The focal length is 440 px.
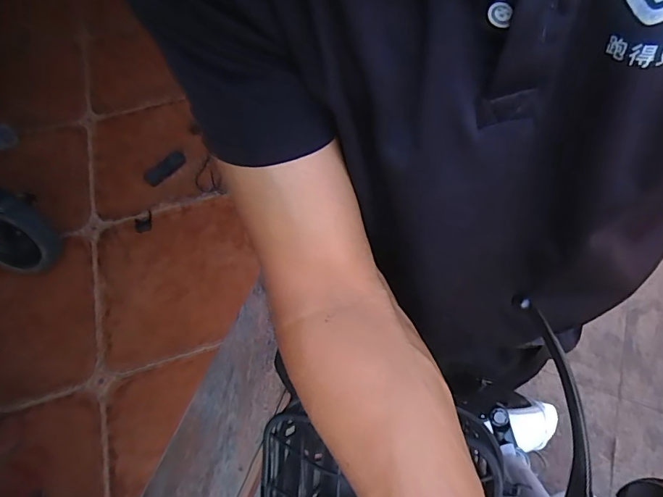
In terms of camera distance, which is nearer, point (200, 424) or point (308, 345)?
point (308, 345)

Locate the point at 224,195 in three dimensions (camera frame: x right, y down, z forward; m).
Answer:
(-0.322, -0.158, 1.338)

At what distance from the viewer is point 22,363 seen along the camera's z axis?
1.082 m

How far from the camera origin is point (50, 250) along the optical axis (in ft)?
3.955

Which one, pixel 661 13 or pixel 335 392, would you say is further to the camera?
pixel 335 392

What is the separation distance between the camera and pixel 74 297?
1224 millimetres

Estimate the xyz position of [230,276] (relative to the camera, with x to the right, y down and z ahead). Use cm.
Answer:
(-28.2, 7.8, 125.0)

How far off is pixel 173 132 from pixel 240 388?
0.811 m

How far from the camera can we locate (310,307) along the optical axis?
0.821 feet

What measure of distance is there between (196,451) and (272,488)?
1.688 feet

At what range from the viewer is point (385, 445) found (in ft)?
0.773

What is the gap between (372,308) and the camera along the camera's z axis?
262 mm

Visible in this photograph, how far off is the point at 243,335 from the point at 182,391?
0.193 metres

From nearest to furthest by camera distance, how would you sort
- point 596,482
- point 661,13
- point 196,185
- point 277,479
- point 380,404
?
point 661,13
point 380,404
point 277,479
point 596,482
point 196,185

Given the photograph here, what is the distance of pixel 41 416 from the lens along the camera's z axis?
3.355ft

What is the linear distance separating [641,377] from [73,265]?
1544 mm

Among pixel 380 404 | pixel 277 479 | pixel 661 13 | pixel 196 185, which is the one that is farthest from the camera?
pixel 196 185

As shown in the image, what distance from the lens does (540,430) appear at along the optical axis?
85.0 cm

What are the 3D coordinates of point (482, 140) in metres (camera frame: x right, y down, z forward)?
(0.074, -0.053, 0.216)

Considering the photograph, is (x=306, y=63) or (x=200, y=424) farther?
(x=200, y=424)

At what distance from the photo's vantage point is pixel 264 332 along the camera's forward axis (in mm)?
1168

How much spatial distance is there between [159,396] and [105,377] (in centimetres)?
13.5

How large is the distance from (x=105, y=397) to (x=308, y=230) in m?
1.018
